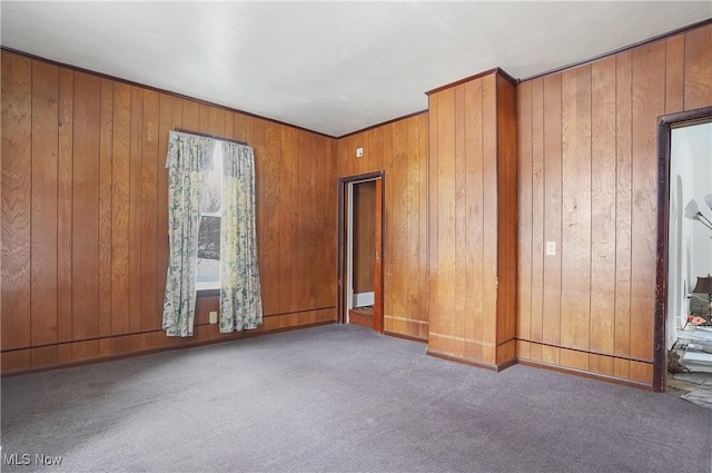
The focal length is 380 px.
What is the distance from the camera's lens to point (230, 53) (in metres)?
3.36

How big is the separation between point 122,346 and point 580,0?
495 centimetres

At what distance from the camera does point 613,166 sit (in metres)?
3.34

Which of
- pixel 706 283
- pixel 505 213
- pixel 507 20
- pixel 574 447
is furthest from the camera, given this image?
pixel 706 283

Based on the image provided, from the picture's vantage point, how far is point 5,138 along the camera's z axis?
3.31 m

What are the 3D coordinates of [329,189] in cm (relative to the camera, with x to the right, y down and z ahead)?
(-40, -71, 588)

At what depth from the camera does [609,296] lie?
132 inches

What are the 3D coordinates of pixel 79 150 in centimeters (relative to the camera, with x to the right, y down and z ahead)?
(-265, -82, 369)

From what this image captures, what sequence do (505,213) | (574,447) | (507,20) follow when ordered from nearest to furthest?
(574,447) < (507,20) < (505,213)

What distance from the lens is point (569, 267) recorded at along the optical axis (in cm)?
357

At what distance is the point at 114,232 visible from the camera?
12.8 ft

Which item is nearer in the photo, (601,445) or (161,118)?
(601,445)

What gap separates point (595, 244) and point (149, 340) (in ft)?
14.8

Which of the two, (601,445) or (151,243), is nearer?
(601,445)

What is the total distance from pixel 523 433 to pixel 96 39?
433 centimetres

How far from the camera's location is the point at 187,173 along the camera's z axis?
4.30 m

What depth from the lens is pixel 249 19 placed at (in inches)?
112

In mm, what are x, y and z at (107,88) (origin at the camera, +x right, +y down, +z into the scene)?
(-2495, -1485, 3863)

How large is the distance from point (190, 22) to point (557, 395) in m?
4.01

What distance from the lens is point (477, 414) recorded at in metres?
2.65

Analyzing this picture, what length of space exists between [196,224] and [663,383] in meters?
4.62

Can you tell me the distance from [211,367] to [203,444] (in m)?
1.51

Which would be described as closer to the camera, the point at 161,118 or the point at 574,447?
the point at 574,447
